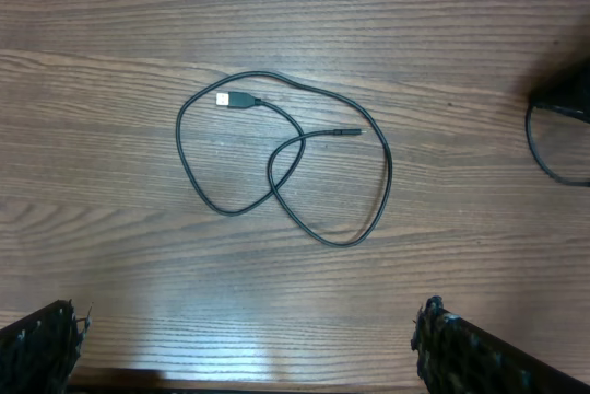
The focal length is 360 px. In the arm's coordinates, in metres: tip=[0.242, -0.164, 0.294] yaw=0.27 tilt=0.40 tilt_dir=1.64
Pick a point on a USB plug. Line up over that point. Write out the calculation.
USB plug: pixel (237, 100)
Where the gripper would land: (228, 211)
Error right in the image ≈ 0.009 m
Error up in the image ≈ 0.120 m
Image right, in the arm's axes = (cos(yaw), sin(yaw)) = (cos(0.27), sin(0.27)) = (0.964, 0.267)
Image up, in the arm's axes = (-sin(yaw), cos(yaw)) = (-0.267, 0.964)
Move = error right × image right + error up × image up = 0.009 × (0.964, 0.267) + 0.120 × (-0.267, 0.964) = (-0.023, 0.118) m
Goal = tip + move = (0.242, -0.164) + (-0.023, 0.118) = (0.219, -0.046) m
Distance to move = √((-0.023)² + 0.118²) = 0.120 m
Lined up before the move (within 0.02 m)? 0.120 ≥ 0.02, so no
